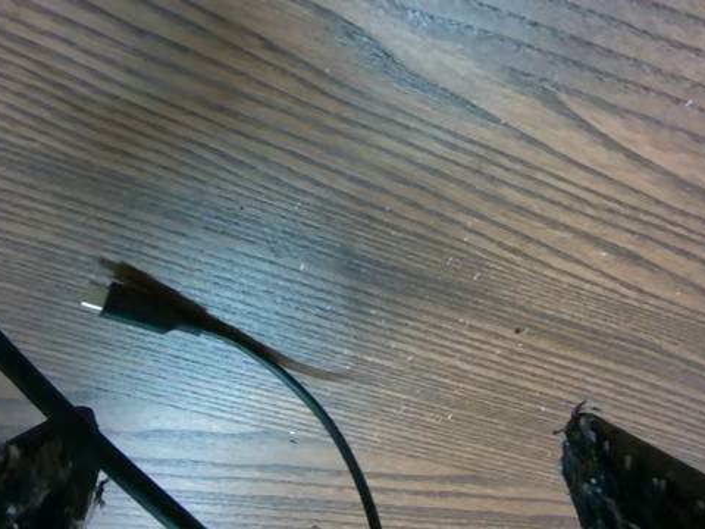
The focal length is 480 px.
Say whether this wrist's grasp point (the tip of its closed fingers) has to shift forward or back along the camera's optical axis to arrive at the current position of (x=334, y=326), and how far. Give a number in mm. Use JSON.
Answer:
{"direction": "forward", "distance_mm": 88}

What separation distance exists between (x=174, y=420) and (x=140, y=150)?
0.112m

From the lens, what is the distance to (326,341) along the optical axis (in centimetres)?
18.6

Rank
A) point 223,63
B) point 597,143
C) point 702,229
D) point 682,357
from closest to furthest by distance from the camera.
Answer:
point 223,63
point 597,143
point 702,229
point 682,357

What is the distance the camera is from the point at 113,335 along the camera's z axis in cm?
17.4

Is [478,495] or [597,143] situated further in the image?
[478,495]

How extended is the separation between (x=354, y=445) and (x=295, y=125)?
0.141 m

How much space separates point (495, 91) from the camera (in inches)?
5.92

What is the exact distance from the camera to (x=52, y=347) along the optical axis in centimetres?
17.4

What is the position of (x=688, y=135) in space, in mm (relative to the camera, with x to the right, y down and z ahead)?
(114, -44, 164)

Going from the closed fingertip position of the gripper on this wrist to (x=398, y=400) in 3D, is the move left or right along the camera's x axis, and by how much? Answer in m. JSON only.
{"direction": "right", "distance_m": 0.024}

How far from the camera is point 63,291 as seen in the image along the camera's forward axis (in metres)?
0.164

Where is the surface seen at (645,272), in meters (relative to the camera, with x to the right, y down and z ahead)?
(0.113, 0.003, 0.187)

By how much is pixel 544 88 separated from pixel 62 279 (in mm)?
173

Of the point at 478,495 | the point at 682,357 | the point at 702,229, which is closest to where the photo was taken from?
the point at 702,229

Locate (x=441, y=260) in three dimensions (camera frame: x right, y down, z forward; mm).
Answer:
(32, -1, 175)

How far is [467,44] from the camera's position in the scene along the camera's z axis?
0.470 ft

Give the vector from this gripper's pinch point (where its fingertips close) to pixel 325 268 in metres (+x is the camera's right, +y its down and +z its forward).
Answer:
(-0.006, -0.033, 0.076)

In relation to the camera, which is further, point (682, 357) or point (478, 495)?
point (478, 495)

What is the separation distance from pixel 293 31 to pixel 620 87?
0.105m

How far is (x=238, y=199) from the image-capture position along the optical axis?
157mm

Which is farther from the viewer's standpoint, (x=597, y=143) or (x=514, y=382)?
(x=514, y=382)

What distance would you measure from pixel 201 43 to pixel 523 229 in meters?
0.123

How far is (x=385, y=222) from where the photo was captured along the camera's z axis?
0.166 meters

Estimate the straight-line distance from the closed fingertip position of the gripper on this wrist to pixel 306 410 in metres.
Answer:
0.110

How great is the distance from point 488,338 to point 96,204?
15.2 centimetres

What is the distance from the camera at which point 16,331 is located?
0.169 m
